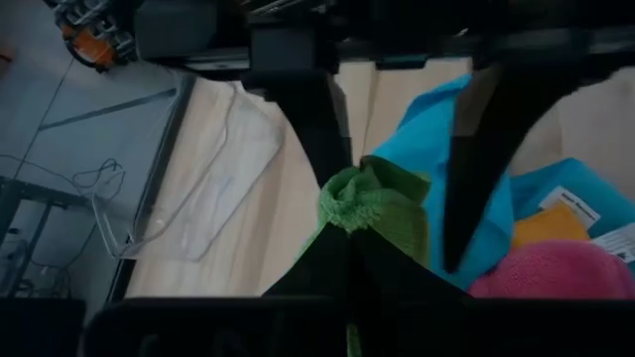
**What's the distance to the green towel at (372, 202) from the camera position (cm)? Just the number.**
10.4

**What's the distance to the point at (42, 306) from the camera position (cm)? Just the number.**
182.8

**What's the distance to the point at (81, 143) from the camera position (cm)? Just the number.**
313.4

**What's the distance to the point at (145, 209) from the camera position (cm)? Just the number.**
55.3

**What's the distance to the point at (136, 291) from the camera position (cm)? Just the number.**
49.7

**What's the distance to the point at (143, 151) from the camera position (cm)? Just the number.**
247.9

